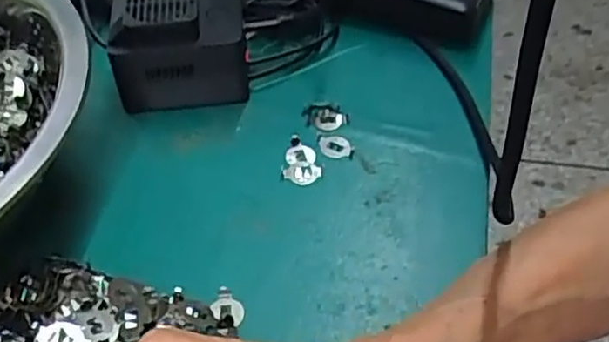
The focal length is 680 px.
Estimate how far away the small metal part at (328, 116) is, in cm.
39.4
